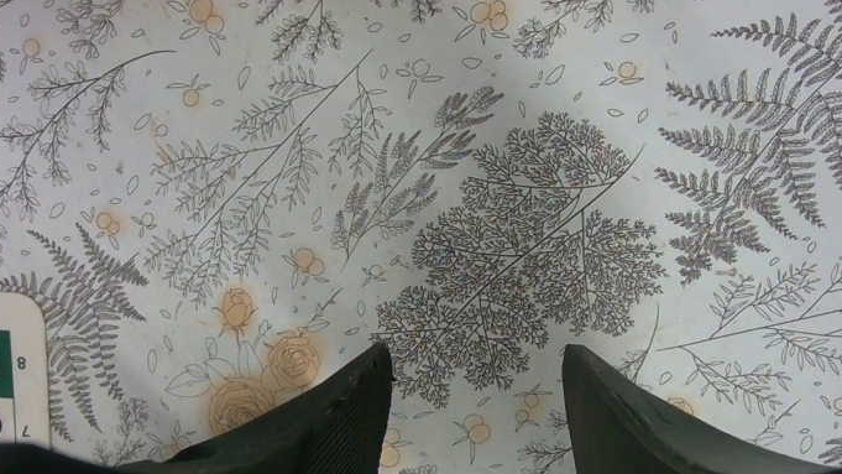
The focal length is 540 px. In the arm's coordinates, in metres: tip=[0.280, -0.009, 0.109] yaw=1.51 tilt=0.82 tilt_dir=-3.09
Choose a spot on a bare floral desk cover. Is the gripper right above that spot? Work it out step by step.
Bare floral desk cover: at (281, 175)
Spot straight below the gripper: (507, 316)
Error right in the image ≈ -0.111 m
Error up in the image ≈ 0.068 m
Image right, in the arm's axes = (cos(yaw), sin(yaw)) = (cos(1.51), sin(1.51)) = (0.061, 0.998)
Image up, in the arm's axes = (-sin(yaw), cos(yaw)) = (-0.998, 0.061)
Move = error right × image right + error up × image up = -0.111 × (0.061, 0.998) + 0.068 × (-0.998, 0.061) = (-0.075, -0.107) m
Target = tip + move = (0.280, -0.009) + (-0.075, -0.107) = (0.205, -0.116) m
Distance to move = √((-0.075)² + (-0.107)²) = 0.131 m
Lined up (within 0.02 m)? 0.131 ≥ 0.02, so no
